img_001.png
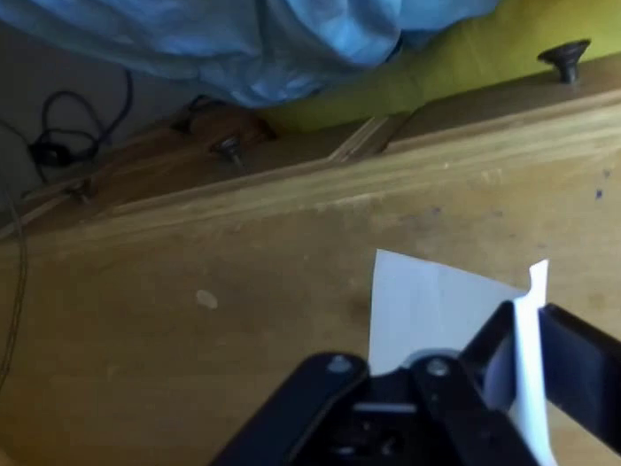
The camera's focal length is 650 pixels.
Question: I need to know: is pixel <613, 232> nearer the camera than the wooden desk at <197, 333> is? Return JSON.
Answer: {"value": true}

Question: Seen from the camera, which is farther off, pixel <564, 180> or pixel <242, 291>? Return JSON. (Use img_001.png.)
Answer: {"value": "pixel <242, 291>"}

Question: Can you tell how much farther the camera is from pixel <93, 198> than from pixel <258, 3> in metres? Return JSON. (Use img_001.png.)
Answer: {"value_m": 0.322}

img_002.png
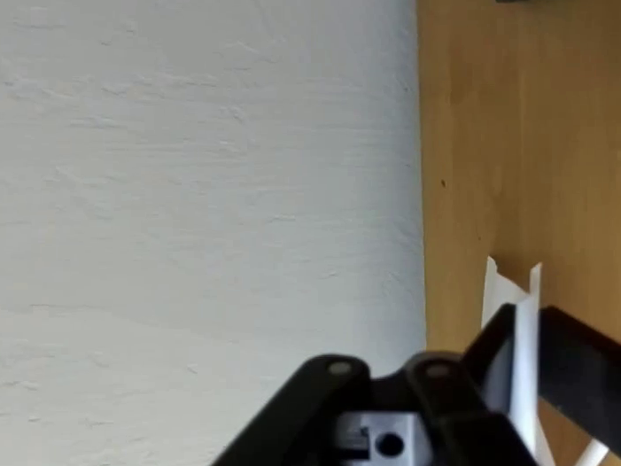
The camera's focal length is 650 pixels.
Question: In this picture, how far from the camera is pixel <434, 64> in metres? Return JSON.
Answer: {"value_m": 0.342}

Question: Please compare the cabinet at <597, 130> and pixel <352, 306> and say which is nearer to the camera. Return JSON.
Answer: {"value": "cabinet at <597, 130>"}

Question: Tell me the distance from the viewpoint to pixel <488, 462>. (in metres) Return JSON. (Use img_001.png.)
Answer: {"value_m": 0.087}

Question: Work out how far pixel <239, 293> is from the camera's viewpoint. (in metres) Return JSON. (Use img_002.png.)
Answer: {"value_m": 0.398}

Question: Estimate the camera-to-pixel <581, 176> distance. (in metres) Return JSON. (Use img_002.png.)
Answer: {"value_m": 0.227}

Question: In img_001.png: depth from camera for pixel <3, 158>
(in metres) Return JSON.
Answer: {"value_m": 1.855}

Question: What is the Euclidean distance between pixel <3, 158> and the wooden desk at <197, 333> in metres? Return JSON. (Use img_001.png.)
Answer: {"value_m": 1.534}

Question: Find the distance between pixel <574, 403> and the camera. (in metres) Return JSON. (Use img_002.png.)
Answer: {"value_m": 0.132}

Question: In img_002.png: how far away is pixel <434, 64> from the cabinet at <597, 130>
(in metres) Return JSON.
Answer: {"value_m": 0.139}

